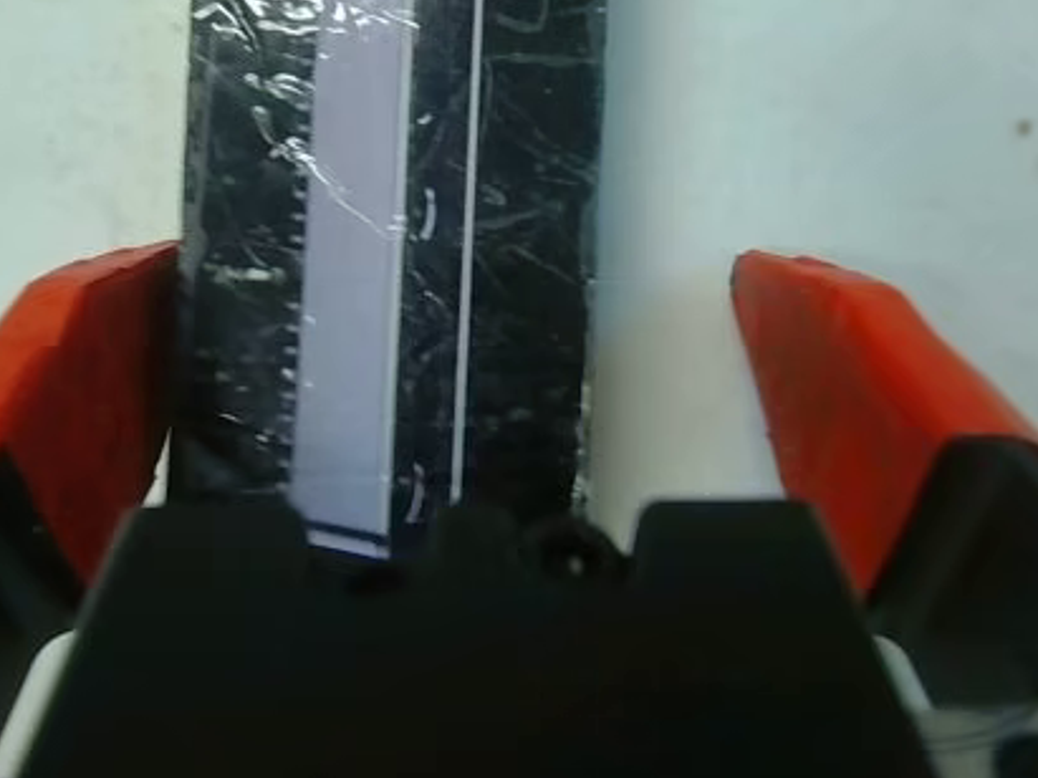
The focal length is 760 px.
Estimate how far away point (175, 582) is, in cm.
5.5
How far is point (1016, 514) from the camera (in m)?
0.070
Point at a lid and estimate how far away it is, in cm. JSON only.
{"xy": [397, 180], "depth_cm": 10.5}
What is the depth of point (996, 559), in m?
0.073
